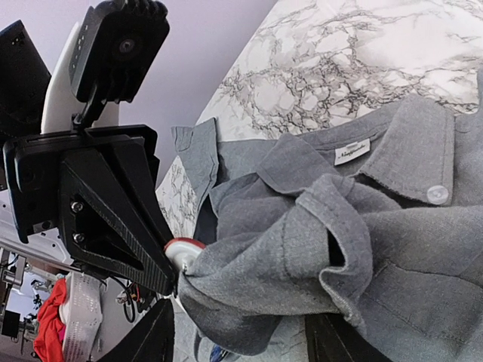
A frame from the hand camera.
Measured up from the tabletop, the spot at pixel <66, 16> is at 14.7 inches.
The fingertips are 4.8 inches off the tabletop.
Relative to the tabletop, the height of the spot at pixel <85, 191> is 7.2 inches.
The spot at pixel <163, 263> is 5.7 inches above the tabletop.
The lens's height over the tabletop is 7.5 inches.
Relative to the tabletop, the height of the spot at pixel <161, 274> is 5.7 inches.
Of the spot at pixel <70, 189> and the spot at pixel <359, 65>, the spot at pixel <359, 65> is lower.
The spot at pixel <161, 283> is 5.6 inches above the tabletop.
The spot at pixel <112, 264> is 6.3 inches above the tabletop.
